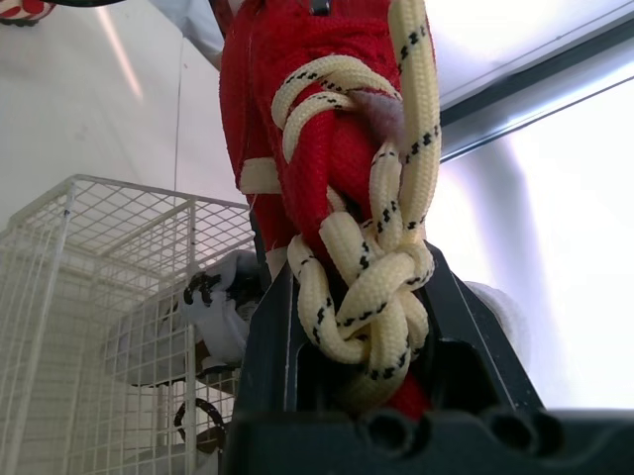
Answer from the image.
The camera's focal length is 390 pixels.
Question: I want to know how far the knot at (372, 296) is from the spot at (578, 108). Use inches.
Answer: roughly 38.8 in

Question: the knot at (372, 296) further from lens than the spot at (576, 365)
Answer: no

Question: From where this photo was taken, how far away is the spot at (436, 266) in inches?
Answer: roughly 2.8 in

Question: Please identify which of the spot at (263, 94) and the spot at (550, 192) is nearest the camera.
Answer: the spot at (263, 94)

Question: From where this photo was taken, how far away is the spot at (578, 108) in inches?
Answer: roughly 32.3 in

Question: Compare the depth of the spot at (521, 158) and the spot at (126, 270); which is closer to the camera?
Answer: the spot at (126, 270)

